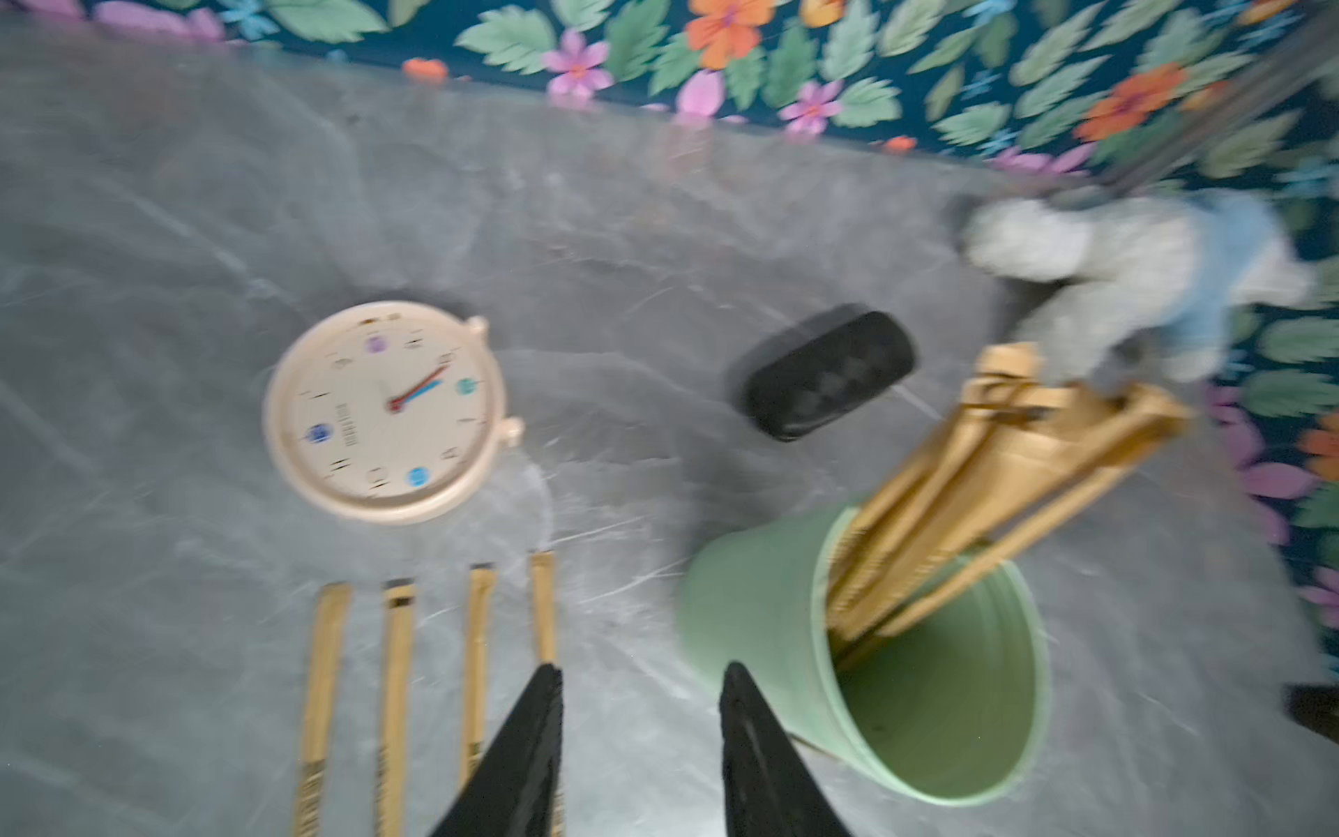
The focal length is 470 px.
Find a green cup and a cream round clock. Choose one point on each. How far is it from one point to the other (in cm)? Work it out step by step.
Green cup: pixel (932, 719), depth ~ 21.0 cm
Cream round clock: pixel (388, 425), depth ~ 27.4 cm
Gap across the image ~ 30.5 cm
Depth gap = 27.4 - 21.0 = 6.4 cm
Total distance = sqrt(gap across the image**2 + depth gap**2) = sqrt(30.5**2 + 6.4**2) = 31.2 cm
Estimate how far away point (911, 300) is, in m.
0.453
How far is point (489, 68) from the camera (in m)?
0.413
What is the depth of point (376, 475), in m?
0.264
